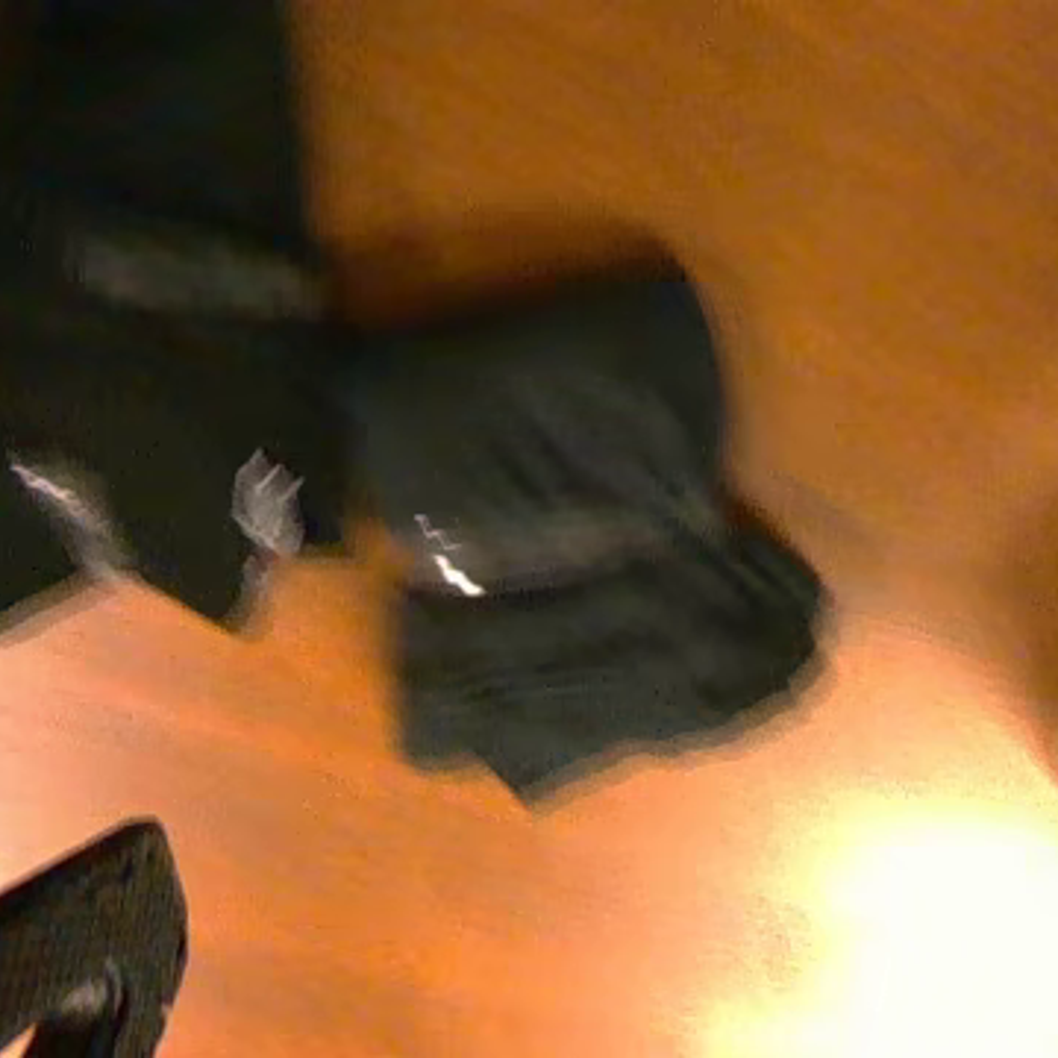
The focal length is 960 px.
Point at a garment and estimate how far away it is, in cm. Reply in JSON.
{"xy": [606, 612], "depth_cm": 28.9}
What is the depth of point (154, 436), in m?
0.25
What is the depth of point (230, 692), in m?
0.32
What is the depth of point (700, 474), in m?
0.30
